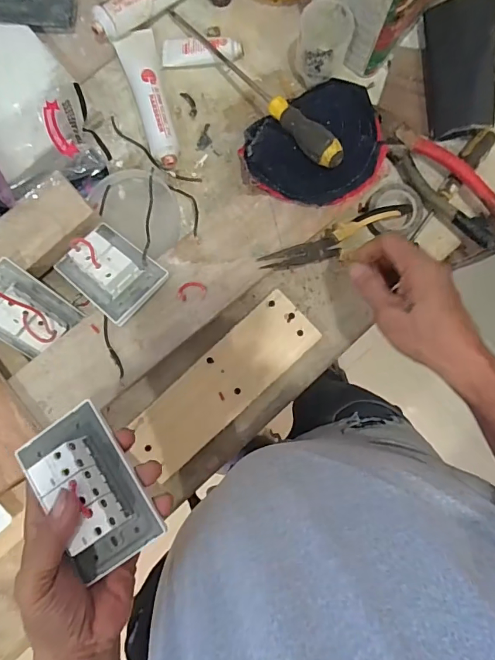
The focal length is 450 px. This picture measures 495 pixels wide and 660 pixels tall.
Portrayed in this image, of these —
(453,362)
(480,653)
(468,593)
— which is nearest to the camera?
(480,653)

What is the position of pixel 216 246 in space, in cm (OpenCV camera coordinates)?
(-3.5, -9.4, 50.0)

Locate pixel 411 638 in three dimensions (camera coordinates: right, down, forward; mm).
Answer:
(74, 138, 201)

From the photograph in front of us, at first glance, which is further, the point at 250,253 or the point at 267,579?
the point at 250,253

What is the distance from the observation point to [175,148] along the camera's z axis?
0.536m

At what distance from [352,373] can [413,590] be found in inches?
52.54

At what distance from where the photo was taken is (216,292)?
498 mm

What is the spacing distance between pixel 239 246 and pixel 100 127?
0.798ft

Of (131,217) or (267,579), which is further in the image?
(131,217)

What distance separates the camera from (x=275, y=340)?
0.522 m

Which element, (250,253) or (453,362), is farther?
(250,253)

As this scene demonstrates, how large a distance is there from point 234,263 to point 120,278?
4.92 inches

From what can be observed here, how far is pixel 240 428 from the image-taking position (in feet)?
1.751

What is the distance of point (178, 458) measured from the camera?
519 millimetres

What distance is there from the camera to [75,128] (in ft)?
1.602

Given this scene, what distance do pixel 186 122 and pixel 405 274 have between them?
0.345m

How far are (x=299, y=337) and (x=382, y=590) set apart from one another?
12.62 inches

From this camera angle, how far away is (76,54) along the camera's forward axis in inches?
21.45

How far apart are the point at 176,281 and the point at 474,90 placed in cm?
40.2

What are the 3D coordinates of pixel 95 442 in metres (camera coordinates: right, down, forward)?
(-0.119, 0.089, 0.352)

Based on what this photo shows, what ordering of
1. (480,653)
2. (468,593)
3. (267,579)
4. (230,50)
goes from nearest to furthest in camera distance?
1. (480,653)
2. (468,593)
3. (267,579)
4. (230,50)

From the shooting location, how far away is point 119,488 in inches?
13.50

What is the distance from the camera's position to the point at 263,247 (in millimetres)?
502
